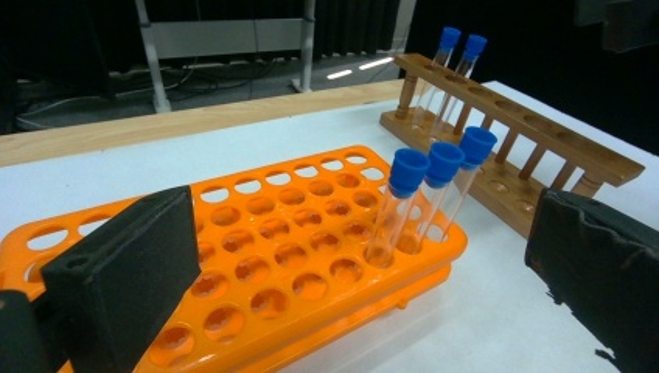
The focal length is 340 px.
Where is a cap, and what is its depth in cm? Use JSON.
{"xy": [446, 154], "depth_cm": 15.9}
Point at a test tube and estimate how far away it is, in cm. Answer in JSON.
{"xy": [411, 163], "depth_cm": 15.5}
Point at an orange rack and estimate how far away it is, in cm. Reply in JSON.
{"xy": [286, 289], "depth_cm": 17.0}
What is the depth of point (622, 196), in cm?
35.6
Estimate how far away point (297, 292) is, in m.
0.18
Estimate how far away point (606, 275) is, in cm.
6.4
